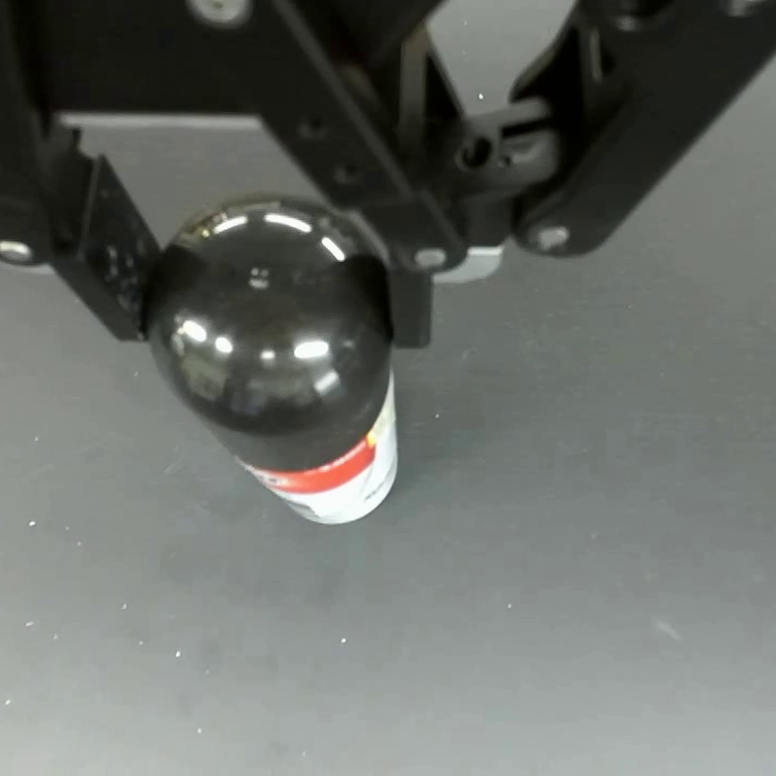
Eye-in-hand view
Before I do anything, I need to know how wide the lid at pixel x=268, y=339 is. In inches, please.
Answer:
1.9 inches
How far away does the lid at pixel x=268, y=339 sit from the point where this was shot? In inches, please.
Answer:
5.9 inches
